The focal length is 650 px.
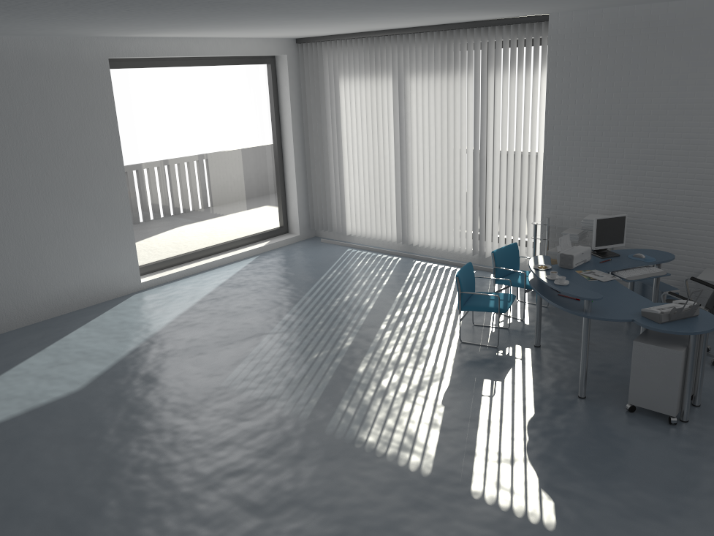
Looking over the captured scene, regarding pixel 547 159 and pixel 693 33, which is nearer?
pixel 693 33

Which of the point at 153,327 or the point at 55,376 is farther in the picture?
the point at 153,327

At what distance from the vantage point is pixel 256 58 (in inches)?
388

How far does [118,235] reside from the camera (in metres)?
8.27

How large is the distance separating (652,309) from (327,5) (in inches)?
139

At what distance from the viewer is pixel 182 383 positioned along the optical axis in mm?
5946

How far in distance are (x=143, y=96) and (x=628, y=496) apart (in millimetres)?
7401

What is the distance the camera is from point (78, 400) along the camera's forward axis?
18.8 ft

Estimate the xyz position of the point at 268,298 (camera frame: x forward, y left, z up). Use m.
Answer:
(8.10, 1.11, -0.38)

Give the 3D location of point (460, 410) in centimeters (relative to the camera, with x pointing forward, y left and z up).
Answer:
(526, -84, -116)

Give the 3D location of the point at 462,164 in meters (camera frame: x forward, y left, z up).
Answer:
(8.75, -1.43, 1.40)

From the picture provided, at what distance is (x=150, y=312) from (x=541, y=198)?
16.6ft

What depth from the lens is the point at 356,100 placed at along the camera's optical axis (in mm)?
9607

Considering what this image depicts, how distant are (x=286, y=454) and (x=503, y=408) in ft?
5.89

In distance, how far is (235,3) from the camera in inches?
192

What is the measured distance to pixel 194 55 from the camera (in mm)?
8715

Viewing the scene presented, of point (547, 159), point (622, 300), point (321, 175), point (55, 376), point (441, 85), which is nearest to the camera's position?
point (622, 300)

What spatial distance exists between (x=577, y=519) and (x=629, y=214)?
4426 millimetres

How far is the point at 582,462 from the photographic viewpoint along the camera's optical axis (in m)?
4.51

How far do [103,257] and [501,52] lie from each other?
562 centimetres

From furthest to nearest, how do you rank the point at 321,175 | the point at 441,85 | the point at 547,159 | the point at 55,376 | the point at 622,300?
the point at 321,175
the point at 441,85
the point at 547,159
the point at 55,376
the point at 622,300

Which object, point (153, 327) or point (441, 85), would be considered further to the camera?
point (441, 85)

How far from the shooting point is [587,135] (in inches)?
295
